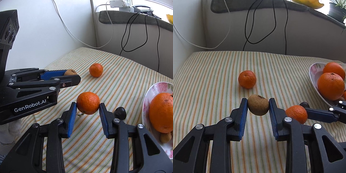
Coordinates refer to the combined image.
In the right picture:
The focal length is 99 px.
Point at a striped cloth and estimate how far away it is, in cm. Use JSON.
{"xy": [204, 84], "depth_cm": 20.3}
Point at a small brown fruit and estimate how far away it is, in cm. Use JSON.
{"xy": [258, 104], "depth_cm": 10.6}
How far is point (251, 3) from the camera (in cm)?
31.6
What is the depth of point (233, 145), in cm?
12.3
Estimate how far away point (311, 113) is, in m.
0.123
